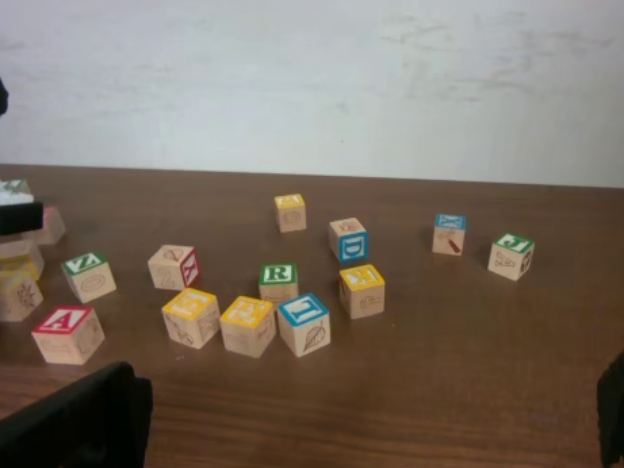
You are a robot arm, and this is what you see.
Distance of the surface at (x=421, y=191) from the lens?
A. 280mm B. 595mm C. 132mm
B. 595mm
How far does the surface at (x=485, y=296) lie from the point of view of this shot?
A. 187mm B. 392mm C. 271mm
B. 392mm
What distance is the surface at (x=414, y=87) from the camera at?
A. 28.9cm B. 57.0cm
B. 57.0cm
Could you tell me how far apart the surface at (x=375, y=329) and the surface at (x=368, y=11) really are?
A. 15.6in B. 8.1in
A. 15.6in
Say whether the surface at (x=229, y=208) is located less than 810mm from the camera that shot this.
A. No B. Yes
B. Yes
